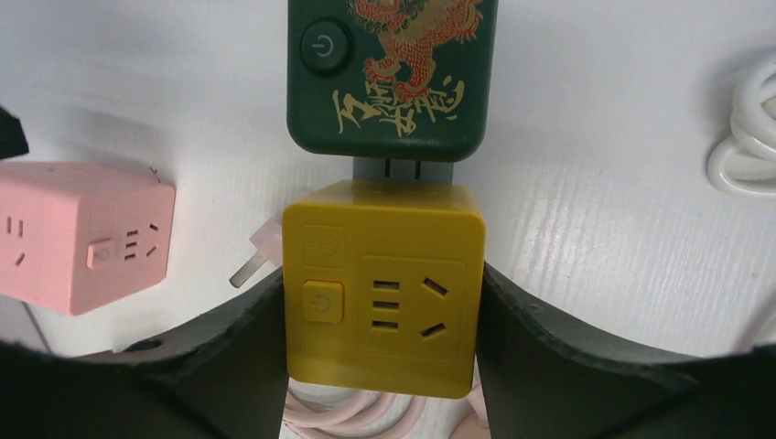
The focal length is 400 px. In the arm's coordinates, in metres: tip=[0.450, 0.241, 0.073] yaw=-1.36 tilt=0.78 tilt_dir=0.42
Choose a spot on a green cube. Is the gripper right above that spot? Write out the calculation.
Green cube: pixel (392, 73)
Going straight down, the gripper lands at: (384, 264)
Error right in the image ~ 0.011 m
Error up in the image ~ 0.061 m
Image right, in the arm's axes = (cos(yaw), sin(yaw)) = (cos(-1.36), sin(-1.36)) = (0.209, -0.978)
Image up, in the arm's axes = (-sin(yaw), cos(yaw)) = (0.978, 0.209)
Move = error right * image right + error up * image up = 0.011 * (0.209, -0.978) + 0.061 * (0.978, 0.209) = (0.062, 0.002) m
Target = tip + move = (0.450, 0.241) + (0.062, 0.002) = (0.512, 0.243) m
Length of the move = sqrt(0.062**2 + 0.002**2) = 0.062 m
Lined up (within 0.02 m)? 0.062 >= 0.02, so no
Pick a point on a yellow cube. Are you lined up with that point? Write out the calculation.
Yellow cube: pixel (384, 266)
Going straight down, the gripper lands at: (384, 264)
Error right in the image ~ 0.009 m
Error up in the image ~ 0.010 m
Image right, in the arm's axes = (cos(yaw), sin(yaw)) = (cos(-1.36), sin(-1.36)) = (0.209, -0.978)
Image up, in the arm's axes = (-sin(yaw), cos(yaw)) = (0.978, 0.209)
Move = error right * image right + error up * image up = 0.009 * (0.209, -0.978) + 0.010 * (0.978, 0.209) = (0.012, -0.007) m
Target = tip + move = (0.450, 0.241) + (0.012, -0.007) = (0.462, 0.234) m
Length of the move = sqrt(0.012**2 + (-0.007)**2) = 0.014 m
Lined up (within 0.02 m)? 0.014 < 0.02, so yes
